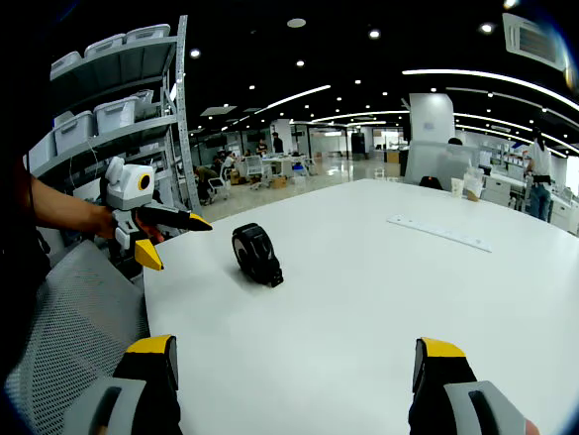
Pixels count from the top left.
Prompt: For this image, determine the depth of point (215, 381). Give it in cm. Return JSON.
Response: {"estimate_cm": 15.6}

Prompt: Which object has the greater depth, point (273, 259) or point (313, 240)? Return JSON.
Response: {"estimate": "point (313, 240)"}

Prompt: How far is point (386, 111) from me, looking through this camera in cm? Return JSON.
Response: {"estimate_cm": 494.8}

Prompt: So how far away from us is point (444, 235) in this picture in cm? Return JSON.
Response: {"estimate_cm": 40.7}

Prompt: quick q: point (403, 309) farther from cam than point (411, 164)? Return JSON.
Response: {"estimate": false}

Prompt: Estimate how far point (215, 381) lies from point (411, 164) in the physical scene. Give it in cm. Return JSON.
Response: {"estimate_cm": 133.6}

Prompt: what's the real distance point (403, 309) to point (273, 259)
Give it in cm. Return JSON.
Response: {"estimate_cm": 20.9}

